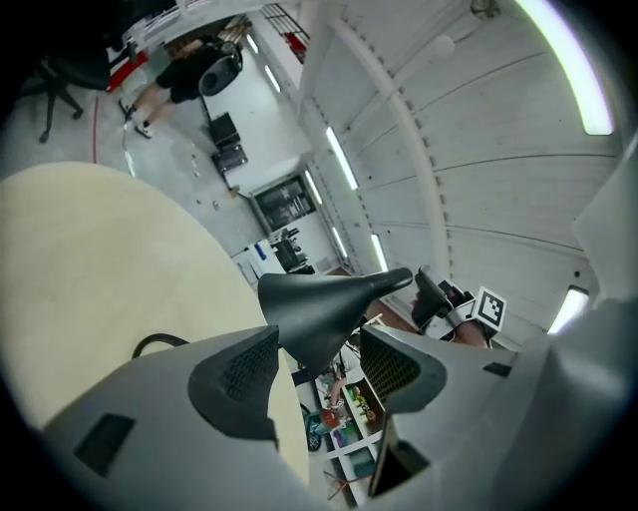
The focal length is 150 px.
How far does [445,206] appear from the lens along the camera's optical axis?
1542 millimetres

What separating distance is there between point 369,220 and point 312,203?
92.26 inches

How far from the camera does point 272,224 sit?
196.56 inches

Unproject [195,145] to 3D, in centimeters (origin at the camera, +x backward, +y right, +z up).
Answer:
(-246.9, -291.1, 256.7)

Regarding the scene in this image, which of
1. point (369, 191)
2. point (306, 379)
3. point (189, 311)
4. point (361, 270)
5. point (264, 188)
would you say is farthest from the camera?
point (361, 270)

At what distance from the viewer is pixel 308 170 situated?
4644 millimetres

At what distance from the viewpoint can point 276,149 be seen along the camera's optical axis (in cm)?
367.4

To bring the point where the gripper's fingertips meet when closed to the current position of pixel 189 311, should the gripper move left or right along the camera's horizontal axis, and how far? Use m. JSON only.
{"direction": "left", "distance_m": 0.329}

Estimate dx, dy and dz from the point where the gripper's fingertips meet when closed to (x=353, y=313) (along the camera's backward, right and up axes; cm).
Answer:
(-7.6, 3.6, -2.5)

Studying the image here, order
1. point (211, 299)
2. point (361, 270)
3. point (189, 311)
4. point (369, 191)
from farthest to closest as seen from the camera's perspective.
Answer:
point (361, 270) > point (369, 191) > point (211, 299) > point (189, 311)

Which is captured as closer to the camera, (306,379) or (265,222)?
(306,379)

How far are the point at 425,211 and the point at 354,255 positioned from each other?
3.809m

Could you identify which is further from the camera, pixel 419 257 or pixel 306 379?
pixel 419 257

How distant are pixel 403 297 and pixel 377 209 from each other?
8.175 ft

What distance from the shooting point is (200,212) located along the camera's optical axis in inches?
73.85

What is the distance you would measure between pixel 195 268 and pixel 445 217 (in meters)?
2.444

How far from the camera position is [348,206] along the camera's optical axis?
13.739 feet

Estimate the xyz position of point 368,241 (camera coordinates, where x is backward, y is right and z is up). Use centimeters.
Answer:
(-411.8, 137.8, 36.7)

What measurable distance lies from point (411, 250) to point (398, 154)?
171.2cm

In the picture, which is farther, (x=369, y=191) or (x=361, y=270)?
(x=361, y=270)

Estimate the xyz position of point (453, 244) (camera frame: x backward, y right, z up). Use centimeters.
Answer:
(-166.9, 183.8, 13.8)

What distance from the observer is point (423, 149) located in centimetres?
134.8

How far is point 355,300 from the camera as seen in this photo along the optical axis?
0.191 metres

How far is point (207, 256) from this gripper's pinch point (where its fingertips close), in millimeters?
578

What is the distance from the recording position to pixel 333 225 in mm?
5248

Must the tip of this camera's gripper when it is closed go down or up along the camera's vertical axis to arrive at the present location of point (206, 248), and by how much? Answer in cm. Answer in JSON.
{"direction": "up", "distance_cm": 7.7}

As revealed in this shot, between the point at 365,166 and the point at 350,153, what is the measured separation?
0.503 meters
